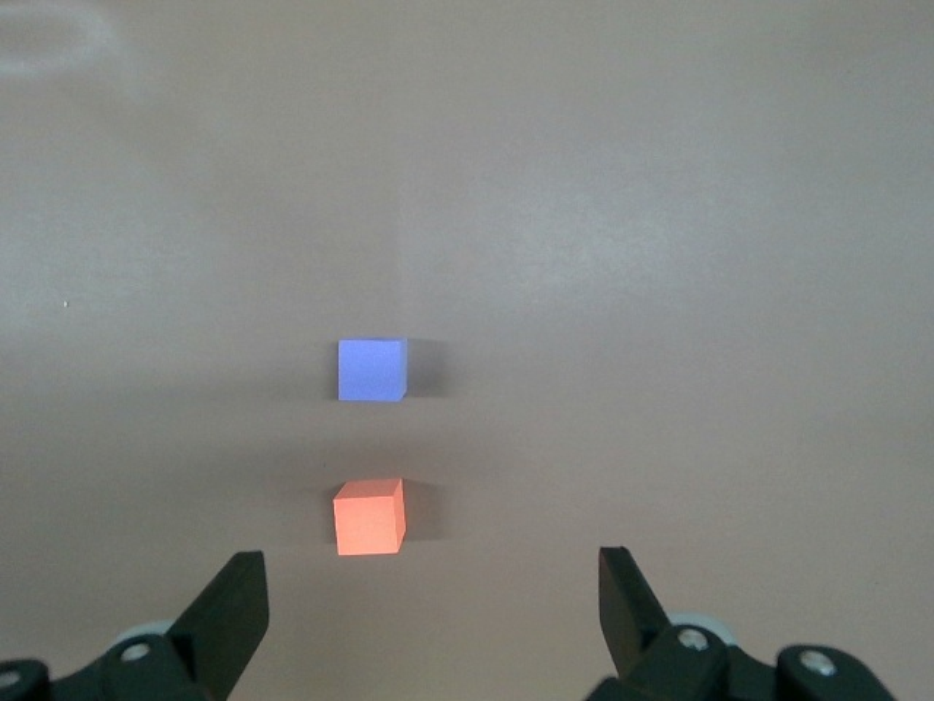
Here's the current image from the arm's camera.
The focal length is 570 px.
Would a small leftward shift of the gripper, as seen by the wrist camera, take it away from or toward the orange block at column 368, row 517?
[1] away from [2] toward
[2]
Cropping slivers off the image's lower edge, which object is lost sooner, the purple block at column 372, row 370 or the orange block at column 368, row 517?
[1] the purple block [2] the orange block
[2]
